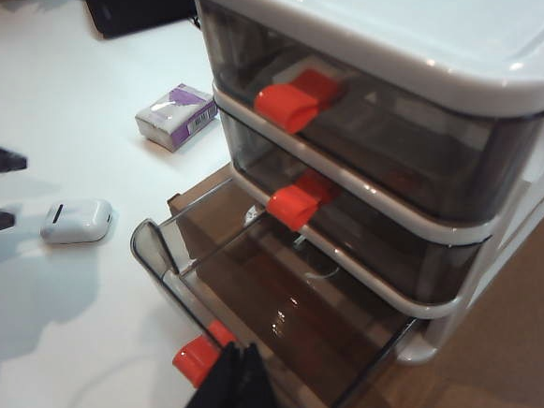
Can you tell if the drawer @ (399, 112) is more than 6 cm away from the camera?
yes
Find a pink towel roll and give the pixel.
I don't see the pink towel roll anywhere in the frame.
